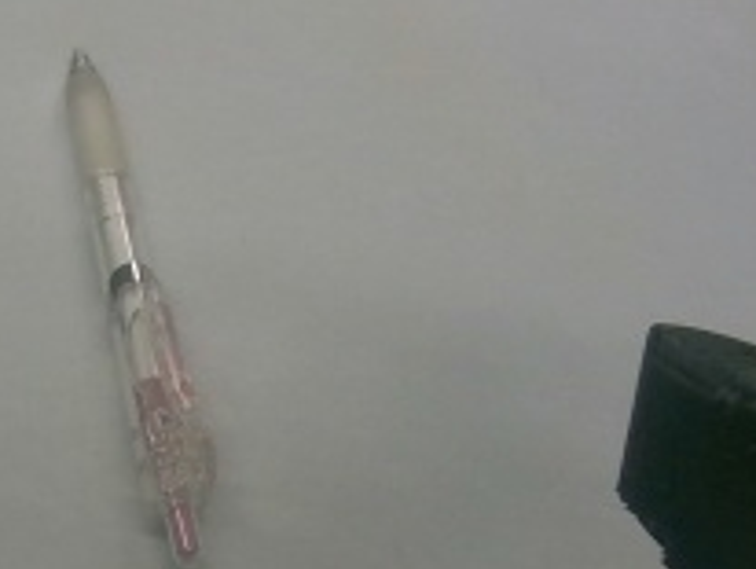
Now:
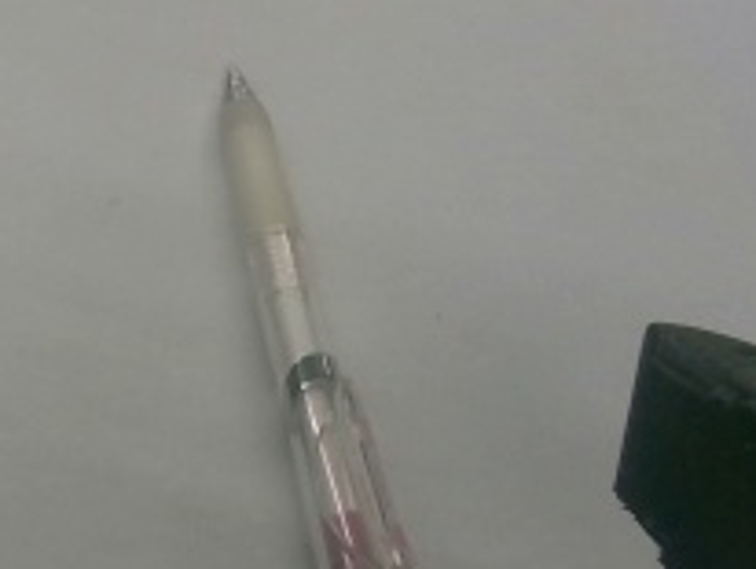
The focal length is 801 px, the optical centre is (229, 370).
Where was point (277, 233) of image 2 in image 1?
[108, 177]
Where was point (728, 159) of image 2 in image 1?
[481, 114]
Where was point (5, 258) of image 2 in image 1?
out of view
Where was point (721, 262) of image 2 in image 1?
[468, 190]
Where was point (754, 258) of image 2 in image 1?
[494, 187]
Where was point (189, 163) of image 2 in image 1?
[38, 126]
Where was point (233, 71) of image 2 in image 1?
[79, 54]
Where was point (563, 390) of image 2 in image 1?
[335, 288]
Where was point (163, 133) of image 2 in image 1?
[17, 104]
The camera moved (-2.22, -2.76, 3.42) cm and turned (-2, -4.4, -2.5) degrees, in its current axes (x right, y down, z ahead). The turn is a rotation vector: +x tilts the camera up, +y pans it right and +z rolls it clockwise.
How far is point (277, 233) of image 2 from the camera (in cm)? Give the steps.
Same point in image 1: (108, 177)
Lens distortion: small
With the camera's turn undone = (108, 177) rotated by (2, 4.4, 2.5) degrees = (179, 145)
Disparity in x = 179 − 277 = -98 px
Pixels from centre = 179 − 229 = -50 px
Depth = (focal length × move right − pixels from centre × move ahead) ÷ disparity = (801 × (-2.22) − (-50) × 3.42) ÷ (-98) = (-1778.22 − (-171)) ÷ (-98) = -1607.22 ÷ (-98) = 16.4 cm
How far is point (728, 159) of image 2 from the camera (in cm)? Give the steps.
Same point in image 1: (481, 114)
Lens distortion: small
With the camera's turn undone = (481, 114) rotated by (2, 4.4, 2.5) degrees = (566, 88)
Disparity in x = 566 − 728 = -162 px
Pixels from centre = 566 − 229 = 337 px
Depth = (focal length × move right − pixels from centre × move ahead) ÷ disparity = (801 × (-2.22) − 337 × 3.42) ÷ (-162) = (-1778.22 − 1152.54) ÷ (-162) = -2930.76 ÷ (-162) = 18.1 cm
